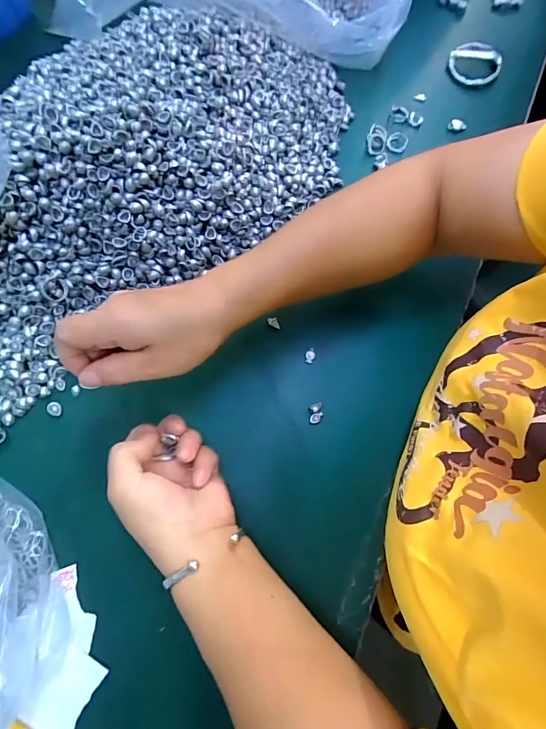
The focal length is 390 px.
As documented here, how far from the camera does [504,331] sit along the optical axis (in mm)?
257

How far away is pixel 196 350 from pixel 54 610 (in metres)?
0.223

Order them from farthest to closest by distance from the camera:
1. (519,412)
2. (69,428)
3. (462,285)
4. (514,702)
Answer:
(462,285) > (69,428) > (519,412) > (514,702)

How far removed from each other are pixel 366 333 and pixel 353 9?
0.386 metres

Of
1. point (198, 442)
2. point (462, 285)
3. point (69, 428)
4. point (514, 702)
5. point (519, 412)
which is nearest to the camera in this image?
point (514, 702)

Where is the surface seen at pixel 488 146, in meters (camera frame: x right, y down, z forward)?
(0.148, -0.149, 0.268)

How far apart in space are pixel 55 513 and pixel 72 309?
174 millimetres

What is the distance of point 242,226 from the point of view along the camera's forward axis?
0.382 m

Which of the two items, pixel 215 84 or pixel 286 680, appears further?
pixel 215 84

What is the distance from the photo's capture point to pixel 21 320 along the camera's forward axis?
34.2 cm

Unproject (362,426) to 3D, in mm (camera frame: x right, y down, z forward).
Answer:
(80, 56, 351)

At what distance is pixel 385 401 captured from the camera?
1.169 ft

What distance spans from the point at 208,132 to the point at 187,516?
0.338 metres

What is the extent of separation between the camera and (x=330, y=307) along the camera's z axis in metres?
0.370

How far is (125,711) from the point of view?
0.274 metres

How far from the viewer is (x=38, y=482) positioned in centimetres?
32.1

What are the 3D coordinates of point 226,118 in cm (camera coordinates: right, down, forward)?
(-4.6, -24.5, 39.0)

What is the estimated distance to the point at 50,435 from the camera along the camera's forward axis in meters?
0.333

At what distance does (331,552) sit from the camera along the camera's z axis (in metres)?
0.307

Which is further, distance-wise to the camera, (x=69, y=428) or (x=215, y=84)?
(x=215, y=84)

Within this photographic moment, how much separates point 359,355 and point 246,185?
19.8 centimetres

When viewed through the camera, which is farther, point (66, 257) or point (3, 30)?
point (3, 30)

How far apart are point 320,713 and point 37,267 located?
1.263 feet
